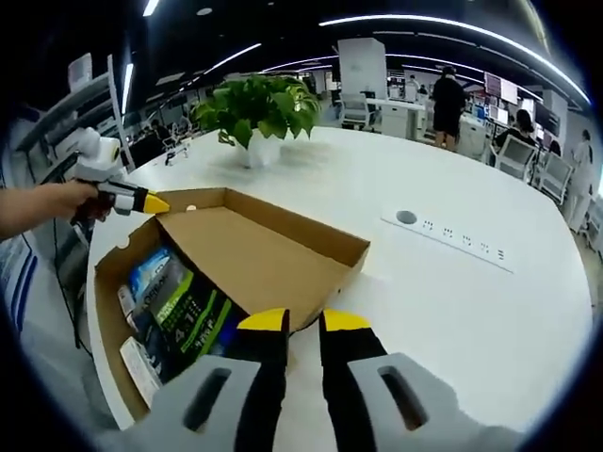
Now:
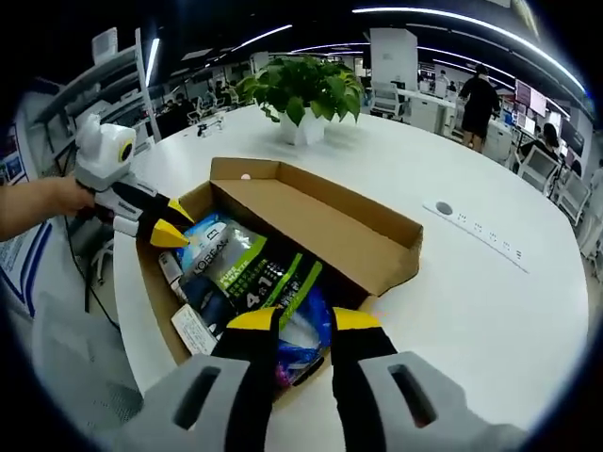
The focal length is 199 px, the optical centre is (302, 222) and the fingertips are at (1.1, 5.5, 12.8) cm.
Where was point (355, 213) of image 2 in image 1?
[297, 236]
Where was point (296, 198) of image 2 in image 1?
[241, 224]
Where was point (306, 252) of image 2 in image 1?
[219, 291]
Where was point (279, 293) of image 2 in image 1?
[198, 330]
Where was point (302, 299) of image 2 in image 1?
[214, 338]
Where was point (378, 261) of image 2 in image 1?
[313, 285]
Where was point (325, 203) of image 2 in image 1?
[269, 228]
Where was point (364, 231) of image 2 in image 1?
[303, 256]
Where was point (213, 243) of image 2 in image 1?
[157, 278]
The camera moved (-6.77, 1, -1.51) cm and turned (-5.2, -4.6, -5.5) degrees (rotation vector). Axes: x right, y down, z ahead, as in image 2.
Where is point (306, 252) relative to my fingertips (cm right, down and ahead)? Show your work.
Match in image 1: (219, 291)
Lens distortion: too large to triangulate
Estimated depth ≈ 18.1 cm
Right of the camera = (x - centre x) · depth / focal length = (306 - 302) · 18.1 / 199 = 0.4 cm
Down from the camera = (y - centre y) · depth / focal length = (252 - 222) · 18.1 / 199 = 2.7 cm
From the fingertips = (right, down, depth) - fingertips = (0.4, 2.7, 18.1) - (1.1, 5.5, 12.8) = (-0.7, -2.8, 5.3) cm
Between the fingers? no
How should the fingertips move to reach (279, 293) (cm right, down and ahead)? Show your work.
Match in image 1: (198, 330)
Lens distortion: too large to triangulate
Estimated depth ≈ 17.0 cm
Right of the camera ≈ -2.0 cm
Down from the camera ≈ 6.4 cm
From the fingertips = (right, down, depth) - fingertips = (-2.0, 6.4, 17.0) - (1.1, 5.5, 12.8) = (-3.1, 0.9, 4.2) cm
Between the fingers? no
